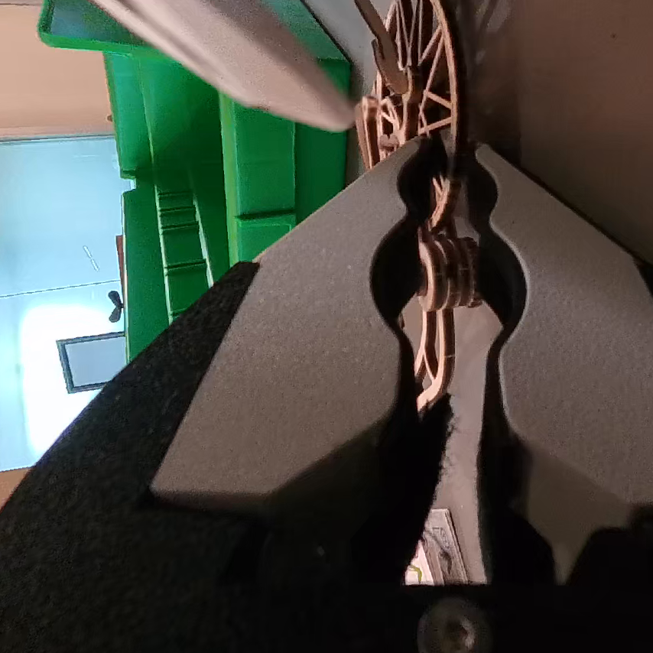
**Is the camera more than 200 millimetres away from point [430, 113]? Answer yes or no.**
no

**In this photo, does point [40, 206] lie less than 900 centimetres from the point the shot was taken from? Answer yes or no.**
yes

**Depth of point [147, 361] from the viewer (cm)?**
approx. 8.7 centimetres

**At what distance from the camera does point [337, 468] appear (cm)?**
approx. 7.2 centimetres

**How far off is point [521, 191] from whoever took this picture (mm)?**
approx. 106 millimetres

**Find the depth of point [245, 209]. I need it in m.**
approx. 0.243 metres

